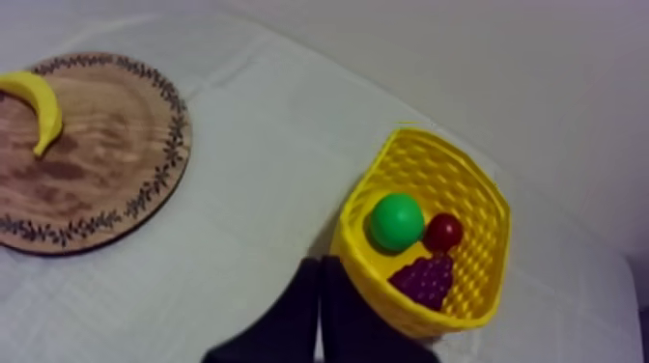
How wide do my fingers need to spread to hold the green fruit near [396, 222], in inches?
2.5 in
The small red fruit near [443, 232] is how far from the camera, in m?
0.441 m
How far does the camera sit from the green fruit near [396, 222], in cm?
41.3 cm
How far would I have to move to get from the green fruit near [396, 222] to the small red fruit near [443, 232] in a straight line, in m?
0.072 m
